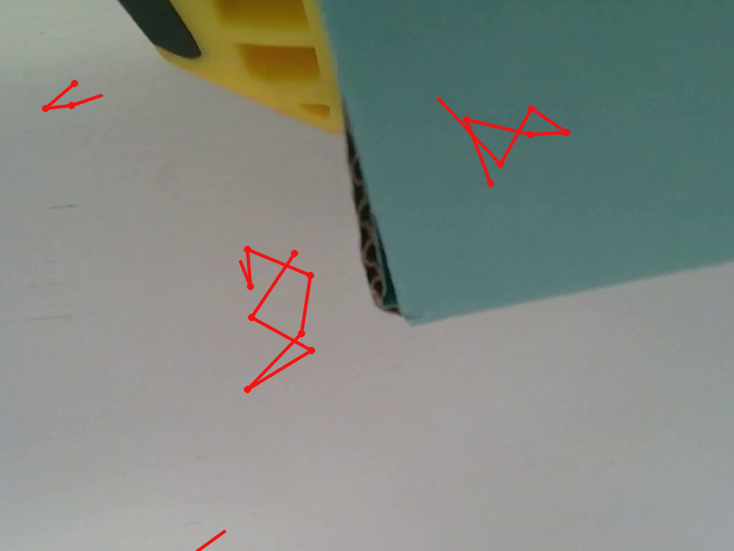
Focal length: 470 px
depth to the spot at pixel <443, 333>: 14.2 centimeters.
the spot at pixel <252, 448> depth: 14.8 centimeters.
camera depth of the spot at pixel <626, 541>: 15.7 centimeters.
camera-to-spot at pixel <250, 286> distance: 13.8 centimeters.
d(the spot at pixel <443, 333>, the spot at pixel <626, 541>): 9.9 centimeters.
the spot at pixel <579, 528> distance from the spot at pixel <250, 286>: 13.6 centimeters.
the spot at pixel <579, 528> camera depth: 15.6 centimeters.
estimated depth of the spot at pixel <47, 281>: 13.7 centimeters.
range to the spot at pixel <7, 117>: 12.8 centimeters.
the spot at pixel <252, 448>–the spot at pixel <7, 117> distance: 11.8 centimeters.
